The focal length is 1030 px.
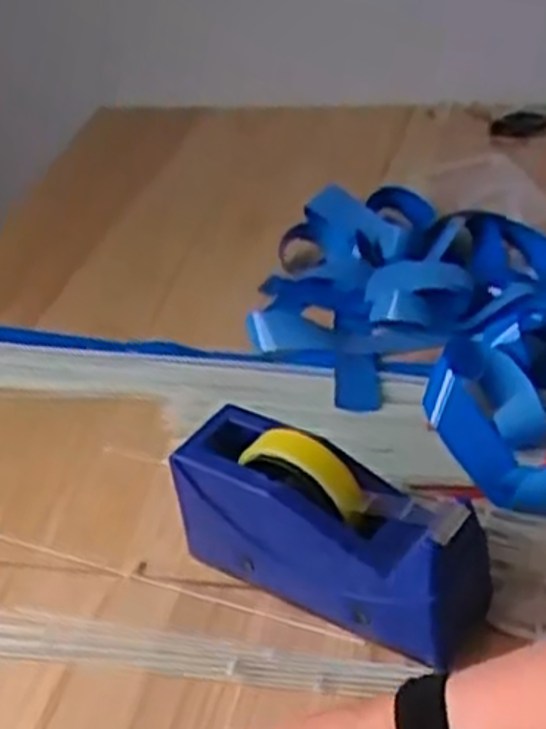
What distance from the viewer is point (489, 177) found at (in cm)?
113.7

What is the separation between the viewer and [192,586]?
0.698m

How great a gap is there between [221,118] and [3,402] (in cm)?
50.8

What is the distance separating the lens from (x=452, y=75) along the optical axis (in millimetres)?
1181

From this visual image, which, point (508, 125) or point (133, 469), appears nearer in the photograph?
point (133, 469)

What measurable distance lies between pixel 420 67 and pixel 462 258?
12.47 inches

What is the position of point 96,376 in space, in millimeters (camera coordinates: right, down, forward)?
(-151, 12, 904)

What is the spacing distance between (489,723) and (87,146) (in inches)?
42.49

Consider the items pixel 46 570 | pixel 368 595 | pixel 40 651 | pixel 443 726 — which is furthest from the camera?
pixel 46 570

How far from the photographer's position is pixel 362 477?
0.632 m

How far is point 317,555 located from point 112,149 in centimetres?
82.9

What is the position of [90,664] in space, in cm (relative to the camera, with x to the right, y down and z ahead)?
(-11.5, 18.9, 64.0)

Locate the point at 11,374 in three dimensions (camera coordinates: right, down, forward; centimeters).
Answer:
(-22.8, 1.1, 92.6)

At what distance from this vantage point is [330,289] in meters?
0.977

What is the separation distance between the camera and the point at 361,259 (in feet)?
3.318

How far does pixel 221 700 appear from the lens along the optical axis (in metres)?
0.606

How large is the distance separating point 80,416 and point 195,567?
0.220m

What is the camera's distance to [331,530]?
60.7 centimetres

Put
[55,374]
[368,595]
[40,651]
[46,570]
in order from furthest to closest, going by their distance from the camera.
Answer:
[55,374] → [46,570] → [40,651] → [368,595]

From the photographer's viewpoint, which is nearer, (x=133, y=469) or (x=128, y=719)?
(x=128, y=719)

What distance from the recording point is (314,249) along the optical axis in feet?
3.420

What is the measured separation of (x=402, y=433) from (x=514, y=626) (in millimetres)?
188

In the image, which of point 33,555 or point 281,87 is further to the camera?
point 281,87
